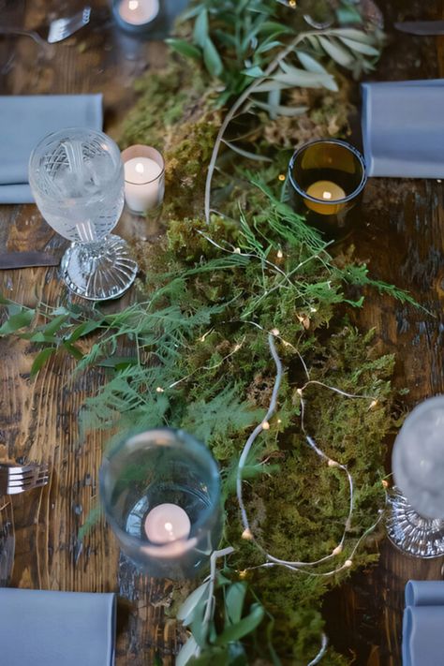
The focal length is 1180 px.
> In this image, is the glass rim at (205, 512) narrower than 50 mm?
No
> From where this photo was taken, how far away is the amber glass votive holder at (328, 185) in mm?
1052
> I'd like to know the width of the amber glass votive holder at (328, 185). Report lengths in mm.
67
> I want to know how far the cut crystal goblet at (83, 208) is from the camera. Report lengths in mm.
942
